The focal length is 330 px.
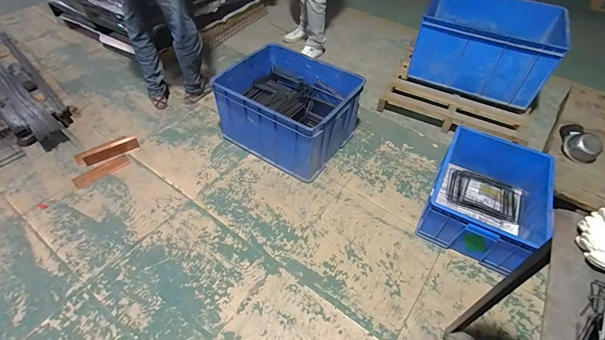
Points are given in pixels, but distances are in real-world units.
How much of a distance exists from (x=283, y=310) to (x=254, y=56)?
1.229 meters

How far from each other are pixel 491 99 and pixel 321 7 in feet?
3.751

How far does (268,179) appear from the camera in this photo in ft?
5.165

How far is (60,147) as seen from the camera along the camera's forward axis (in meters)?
1.680

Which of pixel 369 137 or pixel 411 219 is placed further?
pixel 369 137

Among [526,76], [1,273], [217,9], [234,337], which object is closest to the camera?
[234,337]

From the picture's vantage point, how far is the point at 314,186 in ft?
5.102

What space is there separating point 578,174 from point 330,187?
1123 millimetres

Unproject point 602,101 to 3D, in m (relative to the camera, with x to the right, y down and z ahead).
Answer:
(1.748, -0.402, 1.918)

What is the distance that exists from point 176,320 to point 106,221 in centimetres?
56.4

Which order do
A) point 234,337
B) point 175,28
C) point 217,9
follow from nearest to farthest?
point 234,337
point 175,28
point 217,9

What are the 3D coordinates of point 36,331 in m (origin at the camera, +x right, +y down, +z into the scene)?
(-0.896, 0.543, 1.107)

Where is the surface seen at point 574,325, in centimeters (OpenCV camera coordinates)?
(40.3, 23.0, 48.9)

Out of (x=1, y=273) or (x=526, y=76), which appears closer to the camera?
(x=1, y=273)

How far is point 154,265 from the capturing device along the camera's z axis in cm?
127.2

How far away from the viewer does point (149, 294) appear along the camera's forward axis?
3.926ft

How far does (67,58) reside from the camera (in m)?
2.263

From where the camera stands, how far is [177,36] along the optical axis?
156.2 cm

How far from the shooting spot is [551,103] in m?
2.094

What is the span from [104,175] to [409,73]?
1.746 m

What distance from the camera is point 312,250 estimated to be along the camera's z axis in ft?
4.381

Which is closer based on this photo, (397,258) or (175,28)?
(397,258)

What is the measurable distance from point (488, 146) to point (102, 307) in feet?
5.688
